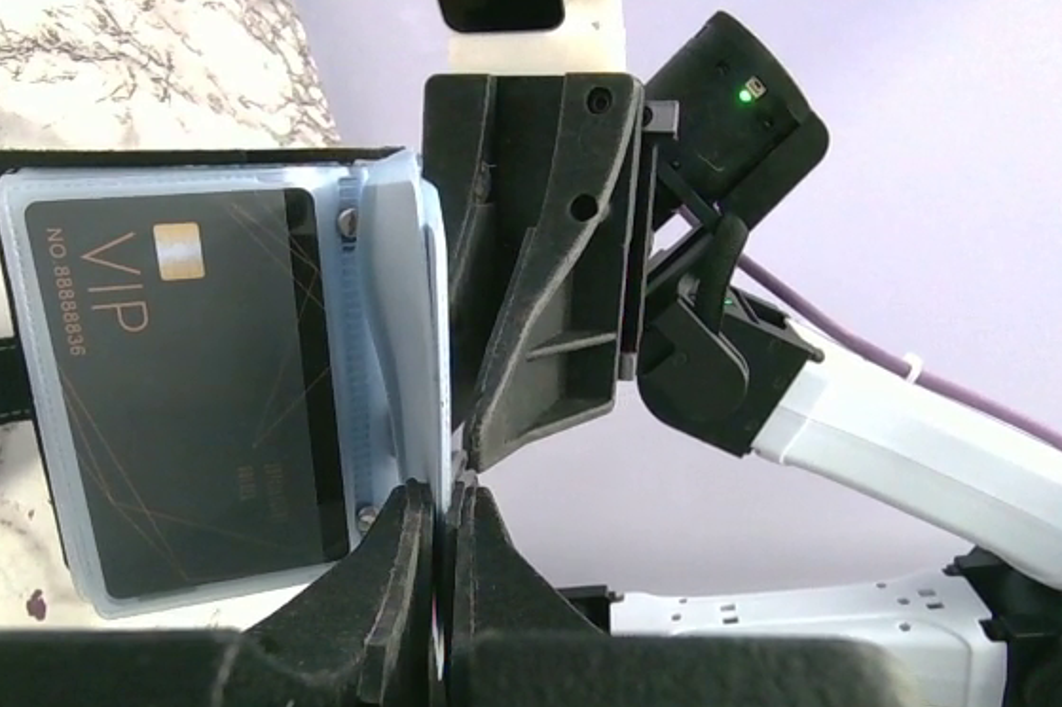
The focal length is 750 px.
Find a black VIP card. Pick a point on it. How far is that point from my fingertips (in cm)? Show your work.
Where the fingertips would meet: at (446, 503), depth: about 14.9 cm
Black VIP card: at (181, 300), depth: about 14.9 cm
Ahead = object depth - fingertip depth = 14.9 - 14.9 = 0.0 cm
Right of the fingertips: about -5.3 cm
Down from the fingertips: about -4.1 cm
Straight-line distance = sqrt(ahead^2 + right^2 + down^2) = sqrt(0.0^2 + (-5.3)^2 + (-4.1)^2) = 6.7 cm
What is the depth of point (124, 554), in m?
0.160
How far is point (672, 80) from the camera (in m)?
0.286
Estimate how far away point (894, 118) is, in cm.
57.0
